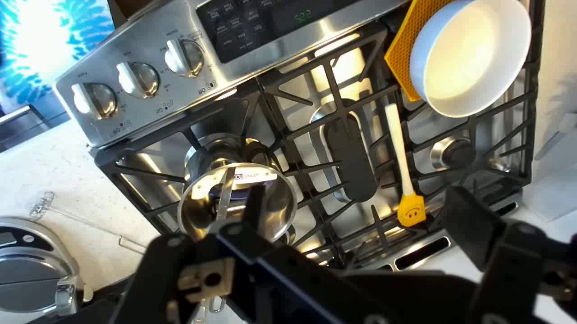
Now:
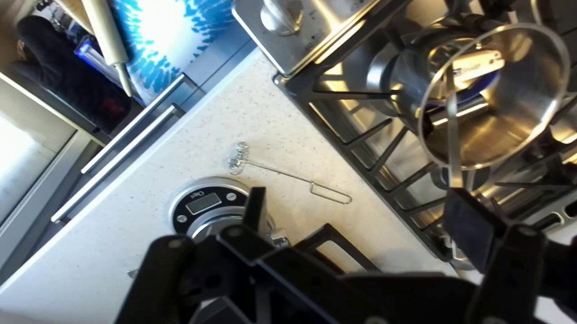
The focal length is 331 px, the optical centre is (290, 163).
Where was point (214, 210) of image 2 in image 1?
[8, 248]
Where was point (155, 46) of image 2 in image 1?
[28, 61]
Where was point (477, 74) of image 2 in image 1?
[253, 181]
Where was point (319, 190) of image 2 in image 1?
[128, 244]
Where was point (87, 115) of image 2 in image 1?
out of view
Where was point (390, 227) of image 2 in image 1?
hidden
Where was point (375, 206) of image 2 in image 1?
hidden
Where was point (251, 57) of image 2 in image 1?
[67, 124]
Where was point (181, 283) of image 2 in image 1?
on the gripper
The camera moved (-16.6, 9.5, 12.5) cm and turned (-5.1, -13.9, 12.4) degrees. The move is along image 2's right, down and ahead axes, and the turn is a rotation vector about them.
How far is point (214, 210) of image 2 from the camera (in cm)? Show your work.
Match in image 1: (8, 248)
Lens distortion: small
Corrected for the turn = (8, 248) rotated by (5.1, 13.9, -12.4) degrees = (145, 248)
Parallax in x = 145 - 214 = -69 px
Pixels from centre = 145 - 290 = -145 px
Depth = (focal length * move right - pixels from centre * move ahead) / parallax = (331 * (-16.6) - (-145) * 12.5) / (-69) = (-5494.6 - (-1812.5)) / (-69) = -3682.1 / (-69) = 53.4 cm
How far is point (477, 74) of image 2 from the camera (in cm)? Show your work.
Match in image 1: (253, 181)
Lens distortion: small
Corrected for the turn = (253, 181) rotated by (5.1, 13.9, -12.4) degrees = (335, 150)
Parallax in x = 335 - 477 = -142 px
Pixels from centre = 335 - 290 = 45 px
Depth = (focal length * move right - pixels from centre * move ahead) / parallax = (331 * (-16.6) - 45 * 12.5) / (-142) = (-5494.6 - 562.5) / (-142) = -6057.1 / (-142) = 42.7 cm
